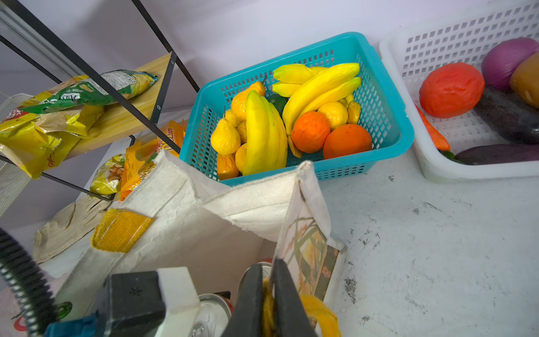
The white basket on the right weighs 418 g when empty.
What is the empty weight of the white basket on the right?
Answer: 418 g
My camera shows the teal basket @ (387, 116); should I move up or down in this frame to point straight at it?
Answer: up
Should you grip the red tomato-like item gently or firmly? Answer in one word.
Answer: Gently
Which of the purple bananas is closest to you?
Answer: None; the bananas are yellow.
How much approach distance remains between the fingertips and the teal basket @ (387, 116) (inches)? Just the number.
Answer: 7.6
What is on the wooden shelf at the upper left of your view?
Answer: Shiny yellow and green snack packets are on the shelf.
